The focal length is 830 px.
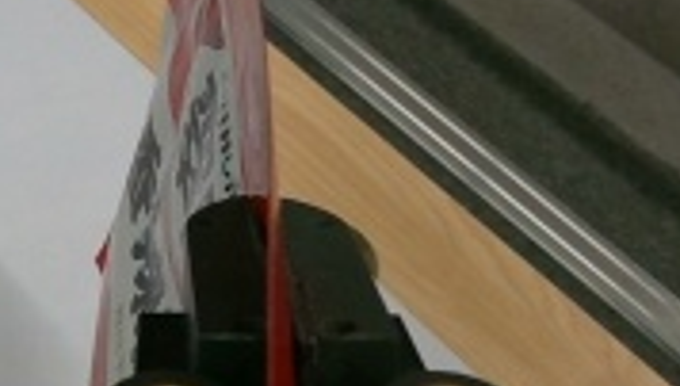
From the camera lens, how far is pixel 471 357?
17.08 inches

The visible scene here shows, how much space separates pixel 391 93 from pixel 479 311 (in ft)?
3.000

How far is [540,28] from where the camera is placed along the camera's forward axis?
60.30 inches

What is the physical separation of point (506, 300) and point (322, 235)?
36.6cm

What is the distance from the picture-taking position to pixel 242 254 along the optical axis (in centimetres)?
9.5

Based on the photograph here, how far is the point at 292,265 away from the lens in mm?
94

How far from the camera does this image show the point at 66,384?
1.112ft

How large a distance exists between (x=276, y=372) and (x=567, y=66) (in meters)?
1.486

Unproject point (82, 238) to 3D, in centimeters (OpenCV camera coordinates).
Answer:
(-12.2, 2.2, 37.8)

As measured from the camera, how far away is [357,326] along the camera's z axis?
8.2 cm

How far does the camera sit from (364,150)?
48.6 centimetres

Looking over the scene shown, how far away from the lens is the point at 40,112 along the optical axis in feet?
1.339

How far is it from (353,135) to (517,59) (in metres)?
1.040

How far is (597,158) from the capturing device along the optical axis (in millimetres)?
1402

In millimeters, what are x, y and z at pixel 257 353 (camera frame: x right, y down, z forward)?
(-8, 16, 81)

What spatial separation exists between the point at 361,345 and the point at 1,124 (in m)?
0.364

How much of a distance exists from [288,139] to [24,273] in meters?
0.174

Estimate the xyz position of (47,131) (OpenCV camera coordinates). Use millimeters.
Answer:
(-148, -31, 403)
